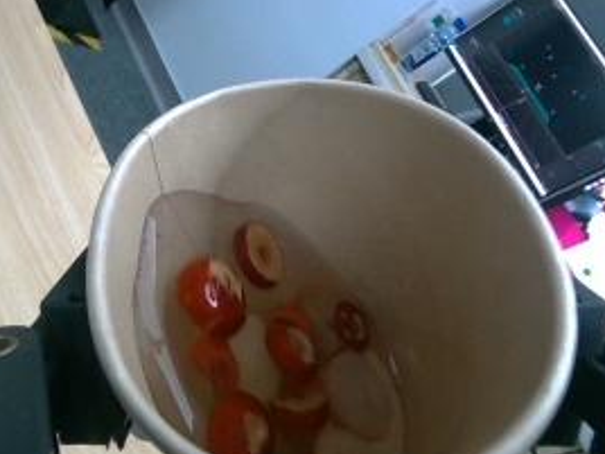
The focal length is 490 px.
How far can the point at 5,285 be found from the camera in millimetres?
353

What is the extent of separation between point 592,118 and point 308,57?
0.890 meters

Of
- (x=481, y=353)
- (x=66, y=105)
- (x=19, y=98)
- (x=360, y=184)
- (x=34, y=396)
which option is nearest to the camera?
(x=34, y=396)

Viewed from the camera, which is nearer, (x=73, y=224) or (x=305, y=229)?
(x=305, y=229)

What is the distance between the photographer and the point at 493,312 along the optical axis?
8.8 centimetres

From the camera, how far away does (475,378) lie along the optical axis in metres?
0.089

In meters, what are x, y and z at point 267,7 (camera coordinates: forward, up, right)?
(1.492, 0.676, -0.110)

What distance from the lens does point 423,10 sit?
1.341 m

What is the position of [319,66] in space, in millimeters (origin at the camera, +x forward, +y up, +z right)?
(1451, 474, 47)

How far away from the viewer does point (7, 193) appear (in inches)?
15.34

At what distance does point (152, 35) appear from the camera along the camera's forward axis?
1.698 metres

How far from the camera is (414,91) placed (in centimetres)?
150.5

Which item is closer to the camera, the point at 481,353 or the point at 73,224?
the point at 481,353

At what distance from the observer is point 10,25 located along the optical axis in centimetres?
47.9

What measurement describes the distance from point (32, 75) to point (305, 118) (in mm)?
484

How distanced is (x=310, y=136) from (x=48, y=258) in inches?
14.31

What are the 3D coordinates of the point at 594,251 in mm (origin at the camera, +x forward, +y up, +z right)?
(1546, -73, 869)

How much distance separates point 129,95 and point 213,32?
347 mm

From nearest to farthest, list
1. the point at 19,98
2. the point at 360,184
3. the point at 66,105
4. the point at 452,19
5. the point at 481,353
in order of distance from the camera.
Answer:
the point at 481,353 < the point at 360,184 < the point at 19,98 < the point at 66,105 < the point at 452,19

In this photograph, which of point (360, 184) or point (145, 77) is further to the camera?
point (145, 77)

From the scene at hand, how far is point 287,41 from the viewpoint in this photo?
1480 millimetres

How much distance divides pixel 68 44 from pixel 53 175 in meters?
1.230

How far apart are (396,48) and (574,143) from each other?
643 millimetres
